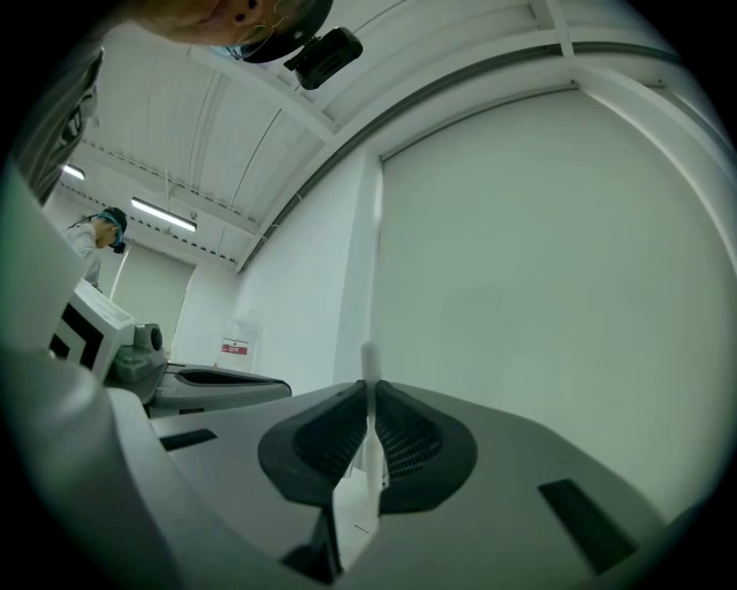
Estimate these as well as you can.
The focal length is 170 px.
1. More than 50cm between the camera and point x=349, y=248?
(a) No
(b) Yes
b
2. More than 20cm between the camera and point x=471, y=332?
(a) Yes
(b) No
a
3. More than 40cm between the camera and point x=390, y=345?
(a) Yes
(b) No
a
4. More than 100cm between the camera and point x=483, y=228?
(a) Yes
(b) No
b
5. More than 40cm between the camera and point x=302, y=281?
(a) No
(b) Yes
b
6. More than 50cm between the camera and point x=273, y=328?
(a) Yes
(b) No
a
